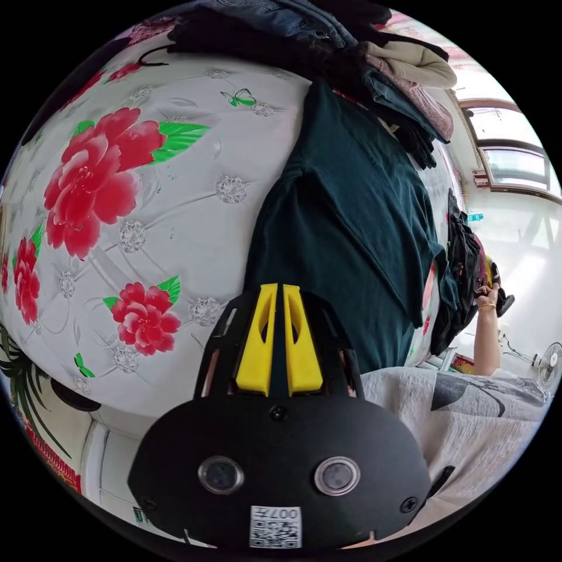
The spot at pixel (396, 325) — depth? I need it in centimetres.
30.7 cm or so.
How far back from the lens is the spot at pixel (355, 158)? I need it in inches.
It's 7.9 in away.
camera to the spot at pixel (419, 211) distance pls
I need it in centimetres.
I'd estimate 30.5 cm.
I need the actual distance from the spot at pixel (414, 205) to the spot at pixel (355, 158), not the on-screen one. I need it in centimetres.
23.1 cm
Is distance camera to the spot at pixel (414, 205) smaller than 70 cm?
Yes
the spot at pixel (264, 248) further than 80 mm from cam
Yes
